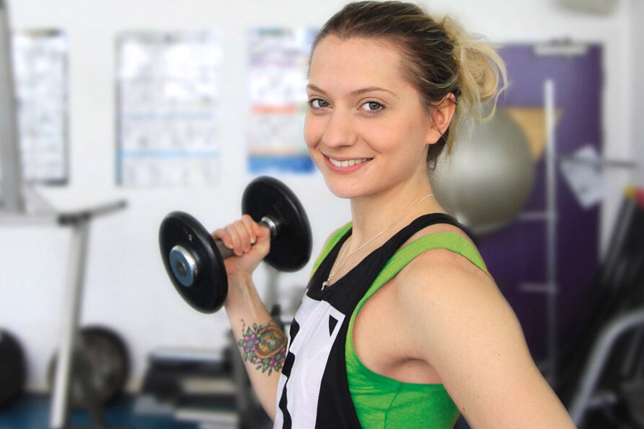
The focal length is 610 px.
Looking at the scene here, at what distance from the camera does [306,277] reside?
2595mm

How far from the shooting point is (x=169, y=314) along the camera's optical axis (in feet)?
8.88

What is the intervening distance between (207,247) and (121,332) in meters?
2.07

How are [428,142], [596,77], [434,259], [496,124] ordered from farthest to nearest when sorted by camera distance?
[596,77] → [496,124] → [428,142] → [434,259]

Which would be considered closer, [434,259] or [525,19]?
[434,259]

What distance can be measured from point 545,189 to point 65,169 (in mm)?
2090

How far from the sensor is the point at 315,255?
2537mm

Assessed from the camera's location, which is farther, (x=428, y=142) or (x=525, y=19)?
(x=525, y=19)

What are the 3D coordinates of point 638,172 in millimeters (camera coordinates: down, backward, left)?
(-167, -2400, -1258)

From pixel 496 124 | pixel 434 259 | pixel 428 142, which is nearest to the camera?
pixel 434 259

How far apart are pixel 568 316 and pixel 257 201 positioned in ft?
6.41

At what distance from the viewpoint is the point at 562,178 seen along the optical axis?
2.52 m

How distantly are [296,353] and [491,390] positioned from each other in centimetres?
29

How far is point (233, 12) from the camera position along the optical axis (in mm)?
2607

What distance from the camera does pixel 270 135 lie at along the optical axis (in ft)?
8.63

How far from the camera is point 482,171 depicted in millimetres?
2053

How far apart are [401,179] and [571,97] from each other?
2.05 m

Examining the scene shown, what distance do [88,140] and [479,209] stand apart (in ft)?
5.64

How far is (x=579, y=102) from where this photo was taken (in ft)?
8.20

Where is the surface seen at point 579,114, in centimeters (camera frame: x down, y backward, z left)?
(-41, -251, -107)

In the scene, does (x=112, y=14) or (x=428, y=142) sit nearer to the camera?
(x=428, y=142)

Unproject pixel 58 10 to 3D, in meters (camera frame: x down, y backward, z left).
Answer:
(-0.90, -2.67, 1.16)

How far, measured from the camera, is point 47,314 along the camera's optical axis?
2.75m
